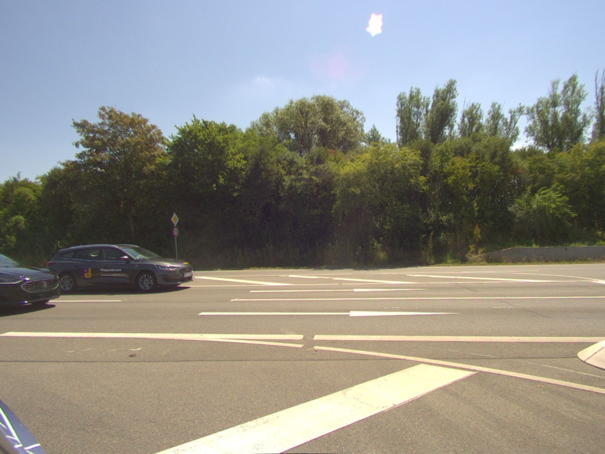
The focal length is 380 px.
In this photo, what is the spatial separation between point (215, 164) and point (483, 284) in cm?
1929

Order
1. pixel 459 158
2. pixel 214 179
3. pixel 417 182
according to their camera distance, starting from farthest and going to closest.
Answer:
1. pixel 459 158
2. pixel 214 179
3. pixel 417 182

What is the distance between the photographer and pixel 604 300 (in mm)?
7668

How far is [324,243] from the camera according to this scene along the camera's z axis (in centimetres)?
2427

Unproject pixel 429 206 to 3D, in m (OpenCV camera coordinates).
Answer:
(8.45, -1.32, 25.07)

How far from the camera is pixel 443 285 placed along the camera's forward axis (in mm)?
11288

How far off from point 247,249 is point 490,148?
56.2ft

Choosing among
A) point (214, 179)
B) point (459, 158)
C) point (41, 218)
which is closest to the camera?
point (214, 179)

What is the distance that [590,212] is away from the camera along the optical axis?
23373mm

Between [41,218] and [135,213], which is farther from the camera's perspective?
[41,218]

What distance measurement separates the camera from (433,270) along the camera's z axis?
695 inches

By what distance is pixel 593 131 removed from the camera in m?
28.8

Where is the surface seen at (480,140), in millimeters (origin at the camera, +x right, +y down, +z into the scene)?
(13009, -6137, 27657)

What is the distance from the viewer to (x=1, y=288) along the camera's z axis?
29.6ft

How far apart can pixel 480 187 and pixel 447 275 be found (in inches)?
454

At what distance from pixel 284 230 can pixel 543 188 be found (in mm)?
16156

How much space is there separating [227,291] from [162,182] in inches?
540

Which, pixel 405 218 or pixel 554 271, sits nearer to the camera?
pixel 554 271

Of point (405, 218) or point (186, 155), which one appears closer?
point (405, 218)

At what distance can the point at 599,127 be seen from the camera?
32469 mm

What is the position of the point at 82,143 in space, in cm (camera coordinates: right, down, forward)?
(-1466, -537, 2503)

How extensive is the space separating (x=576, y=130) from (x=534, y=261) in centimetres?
1845

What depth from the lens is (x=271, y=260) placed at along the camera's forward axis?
2318 cm
